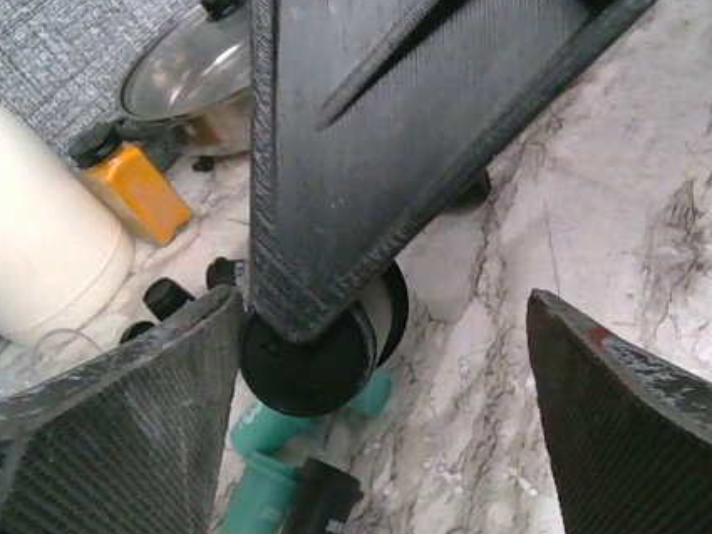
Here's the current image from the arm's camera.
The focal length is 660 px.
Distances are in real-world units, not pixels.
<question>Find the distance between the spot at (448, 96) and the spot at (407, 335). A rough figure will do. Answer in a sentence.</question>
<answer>Between the spot at (448, 96) and the spot at (407, 335), the distance is 297 millimeters.</answer>
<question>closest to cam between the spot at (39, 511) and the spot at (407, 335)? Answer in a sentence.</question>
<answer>Depth-wise, of the spot at (39, 511) and the spot at (407, 335), the nearer is the spot at (39, 511).</answer>
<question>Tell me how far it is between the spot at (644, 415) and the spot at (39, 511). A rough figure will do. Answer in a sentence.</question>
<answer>distance from the spot at (644, 415) to the spot at (39, 511) is roughly 68 millimeters</answer>
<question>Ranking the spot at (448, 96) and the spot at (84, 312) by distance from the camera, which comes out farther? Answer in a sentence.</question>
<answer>In this photo, of the spot at (448, 96) and the spot at (84, 312), the more distant one is the spot at (84, 312).</answer>
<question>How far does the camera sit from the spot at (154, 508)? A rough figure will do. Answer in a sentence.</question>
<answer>The depth of the spot at (154, 508) is 99 millimeters.</answer>
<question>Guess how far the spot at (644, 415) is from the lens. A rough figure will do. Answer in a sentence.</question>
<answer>The distance from the camera to the spot at (644, 415) is 79 millimeters.</answer>
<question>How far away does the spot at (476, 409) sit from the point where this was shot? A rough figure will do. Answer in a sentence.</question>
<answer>The spot at (476, 409) appears at a camera distance of 341 millimeters.</answer>
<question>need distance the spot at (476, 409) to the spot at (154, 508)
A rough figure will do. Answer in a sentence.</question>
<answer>The direct distance between the spot at (476, 409) and the spot at (154, 508) works out to 261 millimeters.</answer>
